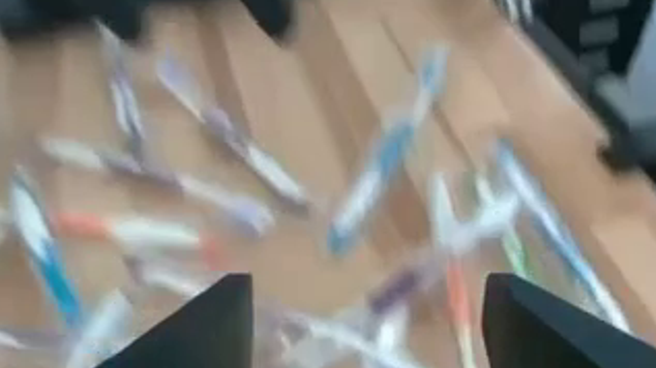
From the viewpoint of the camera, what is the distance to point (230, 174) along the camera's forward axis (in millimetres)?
439

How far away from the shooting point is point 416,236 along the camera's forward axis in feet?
1.311

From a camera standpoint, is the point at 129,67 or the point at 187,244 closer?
the point at 187,244

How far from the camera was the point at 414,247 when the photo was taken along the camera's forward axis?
393 millimetres

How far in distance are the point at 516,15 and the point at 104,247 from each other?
37.8 cm

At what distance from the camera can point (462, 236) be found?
388mm

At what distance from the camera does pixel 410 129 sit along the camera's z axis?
45.9cm

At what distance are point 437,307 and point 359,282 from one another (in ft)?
0.150

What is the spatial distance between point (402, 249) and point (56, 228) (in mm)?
211

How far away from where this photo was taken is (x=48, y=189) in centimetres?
43.3

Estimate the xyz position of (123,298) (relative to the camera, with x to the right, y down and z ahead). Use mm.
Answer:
(-115, 64, 373)

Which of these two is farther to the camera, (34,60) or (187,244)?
(34,60)

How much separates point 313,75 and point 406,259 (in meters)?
0.186

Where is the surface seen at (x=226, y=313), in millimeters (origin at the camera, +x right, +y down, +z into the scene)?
(-13, 17, 87)

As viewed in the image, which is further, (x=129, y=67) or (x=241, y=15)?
(x=241, y=15)

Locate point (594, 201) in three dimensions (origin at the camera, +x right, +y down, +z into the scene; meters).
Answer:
(0.165, 0.011, 0.415)

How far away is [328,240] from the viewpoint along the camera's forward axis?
398mm

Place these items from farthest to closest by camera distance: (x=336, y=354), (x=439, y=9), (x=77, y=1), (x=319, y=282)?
(x=439, y=9), (x=319, y=282), (x=336, y=354), (x=77, y=1)

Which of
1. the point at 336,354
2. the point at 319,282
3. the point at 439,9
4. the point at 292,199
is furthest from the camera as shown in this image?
the point at 439,9

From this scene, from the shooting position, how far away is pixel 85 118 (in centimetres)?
48.3

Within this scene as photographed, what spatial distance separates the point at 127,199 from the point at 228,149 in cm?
7.6

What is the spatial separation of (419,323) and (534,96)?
0.712ft

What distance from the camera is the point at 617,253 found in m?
0.387
